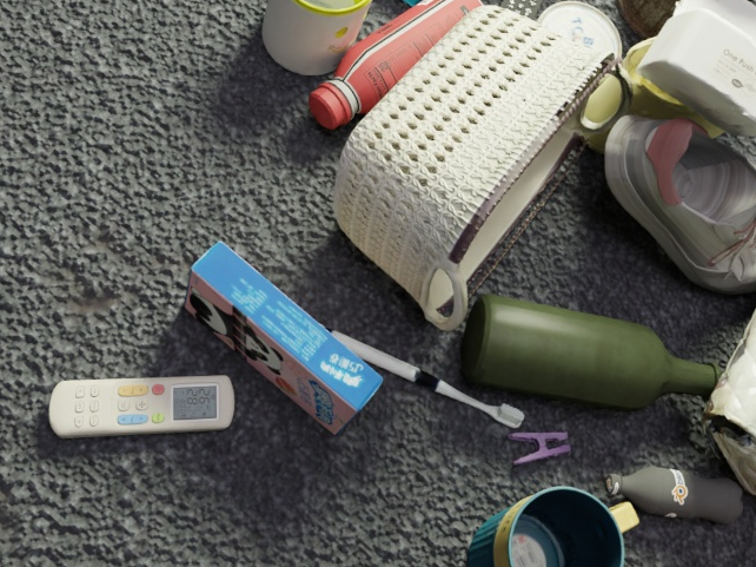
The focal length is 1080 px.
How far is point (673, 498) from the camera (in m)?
0.830
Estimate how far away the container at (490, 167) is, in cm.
84.8
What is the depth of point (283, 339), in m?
0.764
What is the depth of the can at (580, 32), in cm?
99.9
